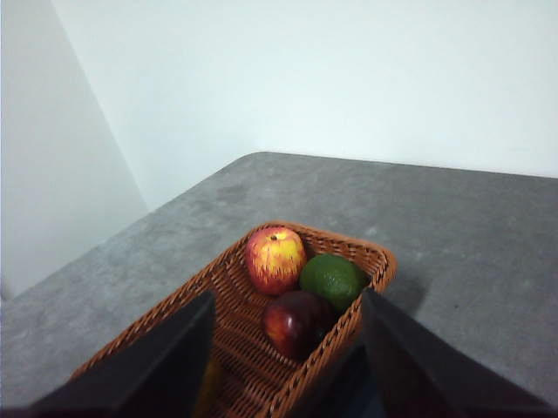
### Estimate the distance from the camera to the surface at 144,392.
roughly 7.6 centimetres

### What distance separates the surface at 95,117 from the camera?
roughly 115.8 centimetres

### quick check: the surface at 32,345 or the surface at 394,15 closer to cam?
the surface at 32,345

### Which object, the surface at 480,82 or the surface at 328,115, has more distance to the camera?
the surface at 328,115

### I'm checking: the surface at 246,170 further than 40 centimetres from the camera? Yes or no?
yes

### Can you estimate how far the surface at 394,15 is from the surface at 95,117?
roughly 92.1 centimetres

